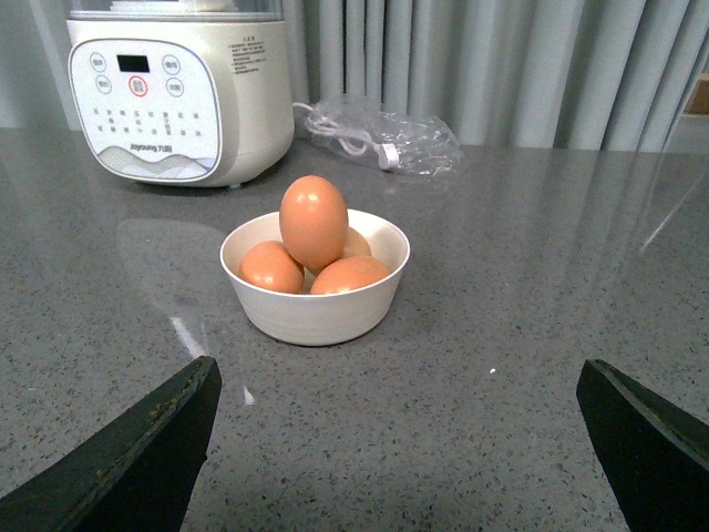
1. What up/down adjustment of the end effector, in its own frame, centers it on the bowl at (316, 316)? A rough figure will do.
Down by 8 cm
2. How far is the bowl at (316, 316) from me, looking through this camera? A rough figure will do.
25 cm
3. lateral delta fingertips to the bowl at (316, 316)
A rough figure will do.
Left by 3 cm
